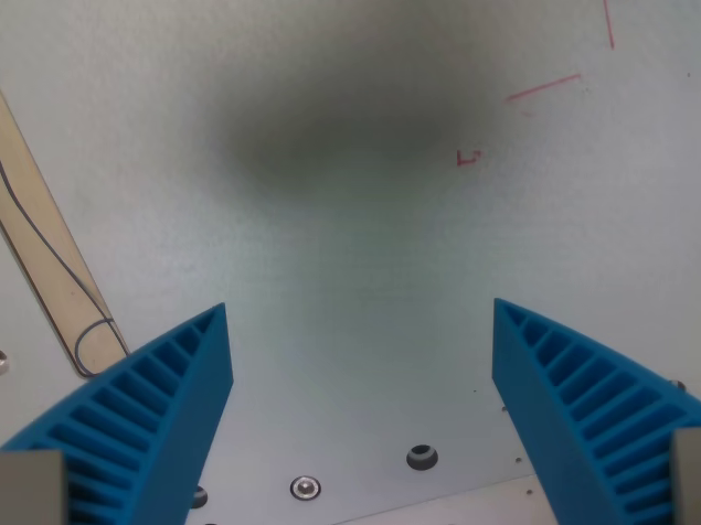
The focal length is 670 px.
Question: Depth to the tan wooden strip at (49, 234), please.
A. 8 cm B. 4 cm C. 16 cm D. 33 cm
Answer: D. 33 cm

Question: Depth to the point at (285, 402), please.
A. 20 cm B. 38 cm
Answer: B. 38 cm

Question: Depth to the pale grey tabletop at (362, 252), please.
A. 70 cm B. 34 cm C. 143 cm D. 17 cm
Answer: B. 34 cm

Question: Depth to the point at (241, 462), please.
A. 39 cm B. 86 cm
Answer: A. 39 cm

